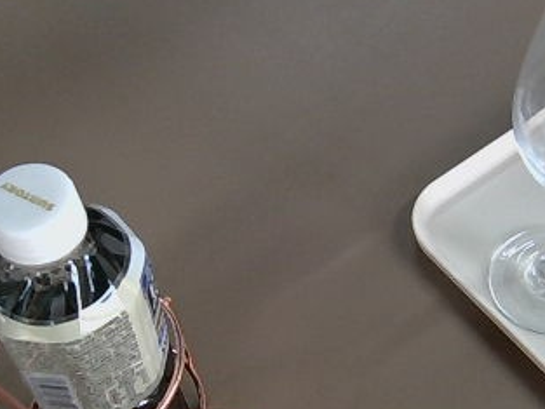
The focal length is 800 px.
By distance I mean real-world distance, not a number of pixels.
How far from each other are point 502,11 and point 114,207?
0.300 m

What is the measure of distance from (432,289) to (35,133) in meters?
0.296

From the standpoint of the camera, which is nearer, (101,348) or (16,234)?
(16,234)

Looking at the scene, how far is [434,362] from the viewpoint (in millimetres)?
430

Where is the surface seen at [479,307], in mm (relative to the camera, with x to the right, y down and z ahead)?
(115, 57, 445)

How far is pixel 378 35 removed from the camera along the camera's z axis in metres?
0.578

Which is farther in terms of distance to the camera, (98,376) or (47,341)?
(98,376)

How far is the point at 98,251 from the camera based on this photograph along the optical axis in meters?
0.277

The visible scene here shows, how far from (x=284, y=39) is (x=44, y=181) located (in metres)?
0.358

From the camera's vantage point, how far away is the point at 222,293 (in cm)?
47.3

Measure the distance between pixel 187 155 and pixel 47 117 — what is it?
0.367 ft

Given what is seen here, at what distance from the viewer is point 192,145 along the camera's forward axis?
0.542 metres

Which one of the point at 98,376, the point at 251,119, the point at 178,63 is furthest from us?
the point at 178,63

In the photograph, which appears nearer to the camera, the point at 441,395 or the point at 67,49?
the point at 441,395

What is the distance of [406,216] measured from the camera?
0.488 meters

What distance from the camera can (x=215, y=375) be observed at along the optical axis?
442 millimetres

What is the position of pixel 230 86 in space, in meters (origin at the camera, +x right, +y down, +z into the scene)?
(-0.029, -0.082, 0.569)

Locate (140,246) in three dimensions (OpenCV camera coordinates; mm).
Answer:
(-48, 15, 290)

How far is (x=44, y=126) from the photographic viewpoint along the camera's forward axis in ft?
1.871

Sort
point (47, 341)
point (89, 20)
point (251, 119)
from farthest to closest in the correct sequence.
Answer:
point (89, 20)
point (251, 119)
point (47, 341)

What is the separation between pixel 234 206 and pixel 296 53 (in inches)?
5.27

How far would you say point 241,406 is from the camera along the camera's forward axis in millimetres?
430

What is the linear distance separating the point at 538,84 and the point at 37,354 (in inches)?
8.27
